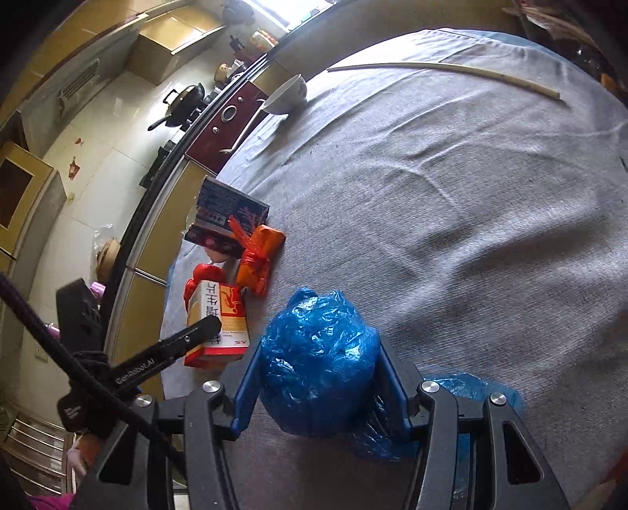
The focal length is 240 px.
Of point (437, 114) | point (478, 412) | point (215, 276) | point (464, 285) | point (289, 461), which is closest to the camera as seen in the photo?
point (478, 412)

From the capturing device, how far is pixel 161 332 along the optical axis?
1.430ft

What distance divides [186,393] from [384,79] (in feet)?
1.740

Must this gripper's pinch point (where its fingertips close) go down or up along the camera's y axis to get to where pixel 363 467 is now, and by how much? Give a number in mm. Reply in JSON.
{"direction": "down", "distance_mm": 74}

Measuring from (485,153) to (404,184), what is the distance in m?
0.070

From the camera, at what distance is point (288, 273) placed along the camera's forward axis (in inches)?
8.52

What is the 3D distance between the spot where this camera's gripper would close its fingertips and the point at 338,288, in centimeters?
5.2

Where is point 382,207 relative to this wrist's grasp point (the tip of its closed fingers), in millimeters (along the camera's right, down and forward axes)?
(47, -88, 44)

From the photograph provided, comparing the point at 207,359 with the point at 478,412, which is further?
the point at 207,359

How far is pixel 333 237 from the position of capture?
19.5cm

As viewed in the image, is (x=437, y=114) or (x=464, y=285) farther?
(x=437, y=114)

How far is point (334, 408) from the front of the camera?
0.295 feet

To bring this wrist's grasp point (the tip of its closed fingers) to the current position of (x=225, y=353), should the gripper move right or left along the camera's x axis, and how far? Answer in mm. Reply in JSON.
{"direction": "left", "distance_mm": 82}

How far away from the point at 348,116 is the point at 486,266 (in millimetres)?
261

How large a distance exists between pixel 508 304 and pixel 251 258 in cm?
21.0

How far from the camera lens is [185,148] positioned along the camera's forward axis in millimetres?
658

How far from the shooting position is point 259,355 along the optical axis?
10.2 centimetres

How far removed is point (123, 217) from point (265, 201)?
1109 mm

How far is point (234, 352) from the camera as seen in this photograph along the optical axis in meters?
0.202

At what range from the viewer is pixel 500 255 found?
0.102 m

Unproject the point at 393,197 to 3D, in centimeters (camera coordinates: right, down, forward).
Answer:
(5.7, -5.9, 16.8)

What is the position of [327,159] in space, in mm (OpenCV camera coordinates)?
(11, -132, 251)

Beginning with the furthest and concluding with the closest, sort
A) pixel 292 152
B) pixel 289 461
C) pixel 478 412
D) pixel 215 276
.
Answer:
pixel 292 152 → pixel 215 276 → pixel 289 461 → pixel 478 412

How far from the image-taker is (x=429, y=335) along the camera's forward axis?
116 millimetres

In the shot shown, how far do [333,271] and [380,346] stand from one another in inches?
3.38

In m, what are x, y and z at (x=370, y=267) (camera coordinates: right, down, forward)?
(0.035, -0.006, 0.160)

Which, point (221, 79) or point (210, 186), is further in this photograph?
point (221, 79)
